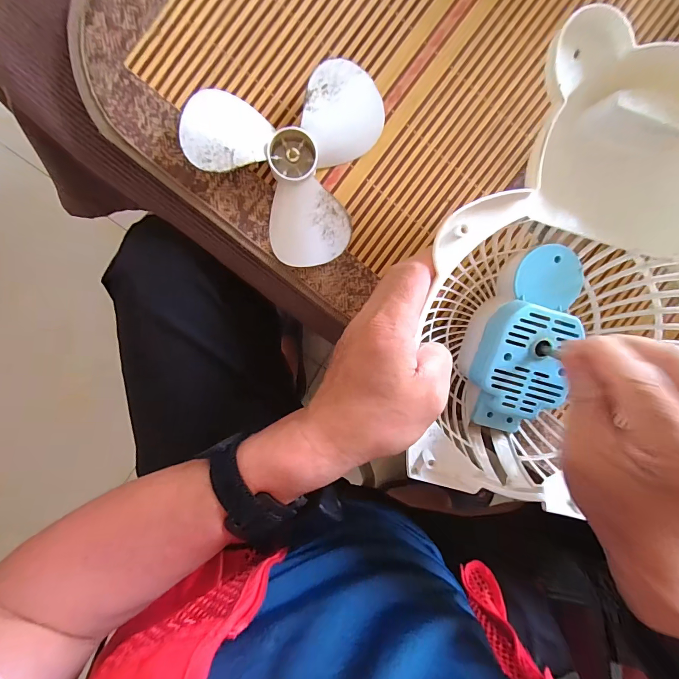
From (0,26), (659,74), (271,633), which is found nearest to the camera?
(271,633)

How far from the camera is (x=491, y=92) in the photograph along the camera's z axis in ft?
1.02

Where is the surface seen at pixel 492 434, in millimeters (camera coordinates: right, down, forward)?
(140, 87, 331)

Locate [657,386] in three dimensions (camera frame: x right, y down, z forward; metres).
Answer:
(0.172, 0.026, 0.195)

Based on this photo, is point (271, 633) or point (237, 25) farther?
point (237, 25)

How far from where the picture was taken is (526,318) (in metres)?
0.28

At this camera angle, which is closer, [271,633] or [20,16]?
[271,633]

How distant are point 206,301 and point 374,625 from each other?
29.0cm

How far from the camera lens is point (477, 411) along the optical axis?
31.4 centimetres

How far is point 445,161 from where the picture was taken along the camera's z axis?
1.039 feet

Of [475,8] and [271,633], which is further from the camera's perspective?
[475,8]

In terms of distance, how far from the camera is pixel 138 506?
23.5cm

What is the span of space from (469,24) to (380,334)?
0.29 meters

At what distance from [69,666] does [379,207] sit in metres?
0.38

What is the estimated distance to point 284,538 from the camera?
0.29 metres

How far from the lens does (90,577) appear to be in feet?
0.72

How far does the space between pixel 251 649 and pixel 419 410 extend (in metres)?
0.16

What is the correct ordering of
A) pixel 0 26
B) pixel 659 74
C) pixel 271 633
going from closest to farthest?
pixel 271 633 < pixel 659 74 < pixel 0 26

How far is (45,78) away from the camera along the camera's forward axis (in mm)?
288

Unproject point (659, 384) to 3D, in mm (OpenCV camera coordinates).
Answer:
(173, 25, 195)

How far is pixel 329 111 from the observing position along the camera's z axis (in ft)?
0.91

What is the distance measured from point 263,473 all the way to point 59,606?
14.0 cm

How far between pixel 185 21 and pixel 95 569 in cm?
39.5
